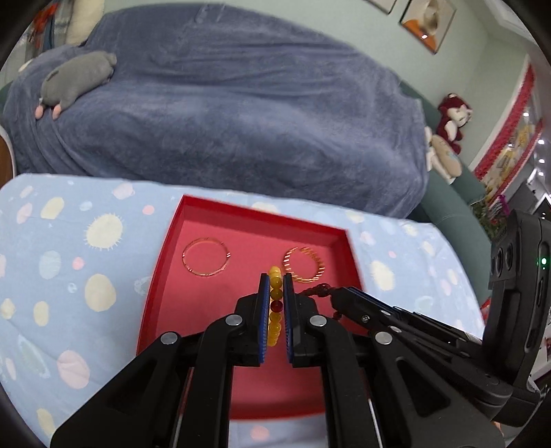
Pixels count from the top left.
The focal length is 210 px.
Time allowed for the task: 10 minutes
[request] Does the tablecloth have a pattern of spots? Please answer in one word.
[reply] Yes
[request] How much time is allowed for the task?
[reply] The time allowed for the task is 10 minutes.
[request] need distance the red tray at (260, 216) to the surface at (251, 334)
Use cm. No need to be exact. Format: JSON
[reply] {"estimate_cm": 22}
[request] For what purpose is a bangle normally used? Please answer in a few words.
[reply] Adorning the wrist as jewellery.
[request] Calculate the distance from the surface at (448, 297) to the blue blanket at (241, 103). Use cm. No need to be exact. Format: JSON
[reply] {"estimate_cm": 94}
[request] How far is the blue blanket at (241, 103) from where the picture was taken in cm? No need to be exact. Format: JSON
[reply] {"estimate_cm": 75}
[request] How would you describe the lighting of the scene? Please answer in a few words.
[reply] Bright, fairly even indoor lighting.
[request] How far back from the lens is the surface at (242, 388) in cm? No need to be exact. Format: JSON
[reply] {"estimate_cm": 17}
